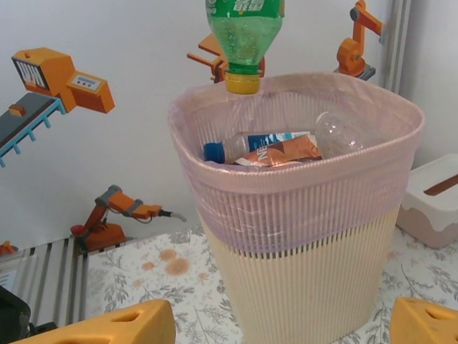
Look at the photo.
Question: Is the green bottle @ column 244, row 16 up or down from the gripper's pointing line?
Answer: It's up.

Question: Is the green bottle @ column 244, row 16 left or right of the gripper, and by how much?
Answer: Probably 0.028 m left.

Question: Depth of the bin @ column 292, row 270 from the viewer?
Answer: Depth: 0.349 m.

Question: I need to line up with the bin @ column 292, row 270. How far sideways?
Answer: Estimate: 0.012 m right.

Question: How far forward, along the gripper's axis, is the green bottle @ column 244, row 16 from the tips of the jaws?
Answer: Close to 0.224 m.

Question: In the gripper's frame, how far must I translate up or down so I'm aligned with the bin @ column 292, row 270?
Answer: Go 0.155 m down.

